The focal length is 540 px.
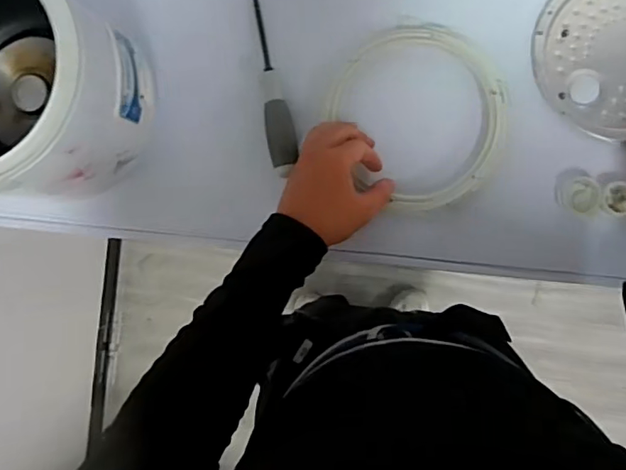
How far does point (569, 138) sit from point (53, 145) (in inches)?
19.96

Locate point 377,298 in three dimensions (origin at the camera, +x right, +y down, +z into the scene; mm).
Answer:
(197, 194, 1640)

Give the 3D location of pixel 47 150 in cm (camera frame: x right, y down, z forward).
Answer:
(-22.6, -7.2, 47.9)

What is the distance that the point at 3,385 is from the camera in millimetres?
1209

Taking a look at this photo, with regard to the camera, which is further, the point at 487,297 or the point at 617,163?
the point at 487,297

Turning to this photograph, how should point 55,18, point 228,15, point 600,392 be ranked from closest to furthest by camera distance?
point 55,18 < point 228,15 < point 600,392

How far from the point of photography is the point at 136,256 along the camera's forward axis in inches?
68.18

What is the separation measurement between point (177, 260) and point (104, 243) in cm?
21.6

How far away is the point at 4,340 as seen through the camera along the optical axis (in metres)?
1.19

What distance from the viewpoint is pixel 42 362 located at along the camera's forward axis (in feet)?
4.43

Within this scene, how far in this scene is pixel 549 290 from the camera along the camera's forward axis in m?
1.47

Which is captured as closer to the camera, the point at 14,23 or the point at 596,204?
the point at 596,204

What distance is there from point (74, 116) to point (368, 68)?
0.973 feet

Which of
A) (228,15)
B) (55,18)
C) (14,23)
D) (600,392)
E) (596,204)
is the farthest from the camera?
(600,392)

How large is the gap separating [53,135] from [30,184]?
0.06 m

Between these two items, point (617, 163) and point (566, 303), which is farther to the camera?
point (566, 303)

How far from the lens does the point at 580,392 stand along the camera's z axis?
1.42m

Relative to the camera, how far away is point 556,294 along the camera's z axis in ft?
4.81

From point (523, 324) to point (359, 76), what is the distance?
1.18 m

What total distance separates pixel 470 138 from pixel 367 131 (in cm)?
11.3

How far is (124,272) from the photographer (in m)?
1.74

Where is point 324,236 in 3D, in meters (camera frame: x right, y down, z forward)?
(0.011, 0.001, 0.520)

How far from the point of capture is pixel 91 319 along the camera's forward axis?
1.58 meters
